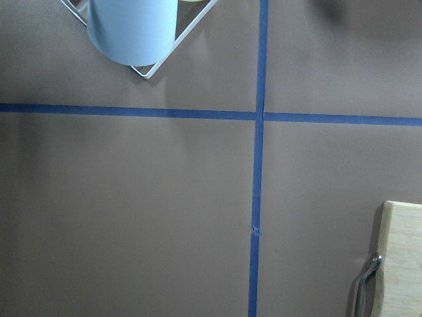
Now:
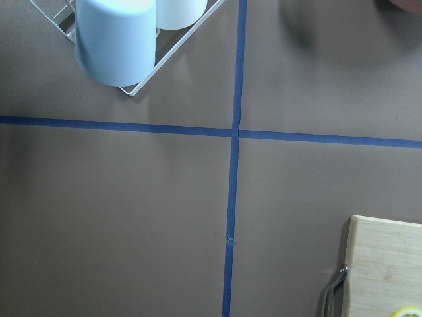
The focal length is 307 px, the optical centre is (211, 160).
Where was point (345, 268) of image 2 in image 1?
[379, 257]
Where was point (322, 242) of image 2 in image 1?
[353, 229]
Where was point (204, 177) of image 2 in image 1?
[226, 164]
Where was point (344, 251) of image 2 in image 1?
[377, 239]
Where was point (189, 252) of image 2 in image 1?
[213, 243]
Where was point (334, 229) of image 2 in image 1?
[366, 216]
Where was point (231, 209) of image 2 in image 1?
[256, 197]
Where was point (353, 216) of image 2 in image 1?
[387, 202]
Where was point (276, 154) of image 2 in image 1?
[303, 137]
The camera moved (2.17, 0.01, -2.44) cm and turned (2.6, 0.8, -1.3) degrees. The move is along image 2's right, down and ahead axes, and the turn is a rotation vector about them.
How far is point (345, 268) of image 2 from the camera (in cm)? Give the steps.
In image 1: (379, 257)
Lens distortion: small
With the camera's turn undone = (379, 257) rotated by (-2.6, -0.8, 1.3) degrees = (374, 276)
Disparity in x = 374 - 345 = 29 px
Pixels from centre = 374 - 211 = 163 px
Depth = (focal length * move right - pixels from centre * move ahead) / disparity = (307 * 2.17 - 163 * (-2.44)) / 29 = (666.19 - (-397.72)) / 29 = 1063.91 / 29 = 36.7 cm
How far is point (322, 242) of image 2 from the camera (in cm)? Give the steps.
In image 1: (353, 229)
Lens distortion: small
With the camera's turn undone = (353, 229) rotated by (-2.6, -0.8, 1.3) degrees = (348, 246)
Disparity in x = 348 - 322 = 26 px
Pixels from centre = 348 - 211 = 137 px
Depth = (focal length * move right - pixels from centre * move ahead) / disparity = (307 * 2.17 - 137 * (-2.44)) / 26 = (666.19 - (-334.28)) / 26 = 1000.47 / 26 = 38.5 cm
